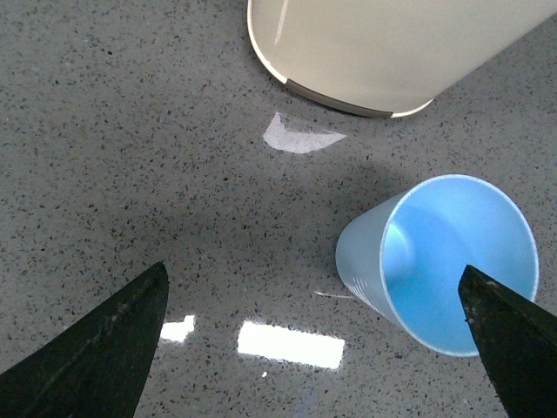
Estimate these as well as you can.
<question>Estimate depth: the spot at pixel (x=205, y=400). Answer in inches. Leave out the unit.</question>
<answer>7.7</answer>
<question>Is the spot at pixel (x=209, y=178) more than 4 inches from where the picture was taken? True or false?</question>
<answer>true</answer>
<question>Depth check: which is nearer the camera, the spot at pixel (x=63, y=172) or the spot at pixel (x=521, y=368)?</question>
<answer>spot at pixel (x=521, y=368)</answer>
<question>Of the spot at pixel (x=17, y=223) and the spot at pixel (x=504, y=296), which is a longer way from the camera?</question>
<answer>spot at pixel (x=17, y=223)</answer>
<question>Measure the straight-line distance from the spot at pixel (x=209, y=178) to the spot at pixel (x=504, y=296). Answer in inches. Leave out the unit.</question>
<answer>6.5</answer>
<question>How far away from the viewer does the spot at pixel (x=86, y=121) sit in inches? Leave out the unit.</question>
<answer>7.9</answer>
